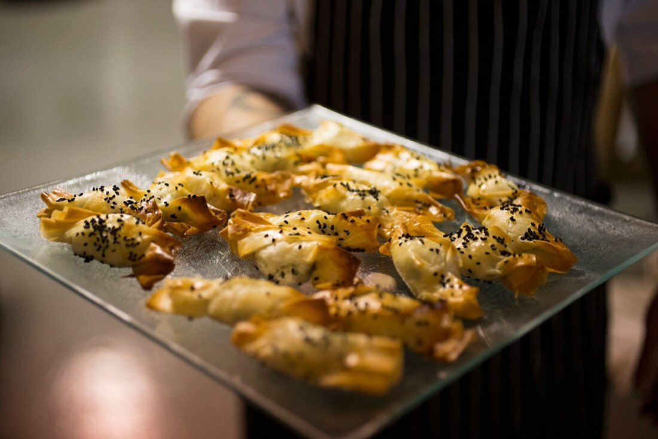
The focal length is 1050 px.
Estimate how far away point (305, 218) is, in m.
0.620
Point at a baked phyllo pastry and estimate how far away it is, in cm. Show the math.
Position in the image: (234, 299)
Endpoints: (151, 294), (325, 306)
Span in pixels = √((325 - 151)² + (306 - 294)²) = 174 px
True span ≈ 9.0 cm
Depth = focal length · true span / span in pixels = 1050 · 9.0 / 174 = 54.3 cm
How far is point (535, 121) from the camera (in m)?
0.773
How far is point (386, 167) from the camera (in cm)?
68.5
